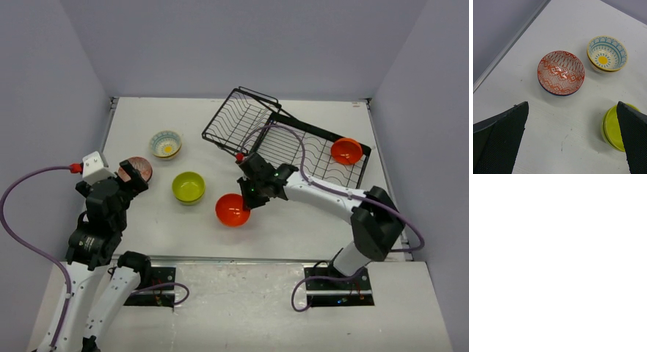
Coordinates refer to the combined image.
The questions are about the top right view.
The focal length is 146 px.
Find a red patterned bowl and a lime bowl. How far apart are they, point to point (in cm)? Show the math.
Red patterned bowl: at (561, 72), depth ≈ 41.3 cm
Lime bowl: at (615, 126), depth ≈ 38.2 cm
Offset across the image ≈ 20.7 cm
Depth offset = 41.3 − 38.2 = 3.1 cm
Straight-line distance = √(offset across the image² + depth offset²) = √(20.7² + 3.1²) = 20.9 cm
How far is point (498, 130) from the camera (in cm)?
9.2
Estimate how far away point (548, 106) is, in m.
0.40
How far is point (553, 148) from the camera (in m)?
0.36
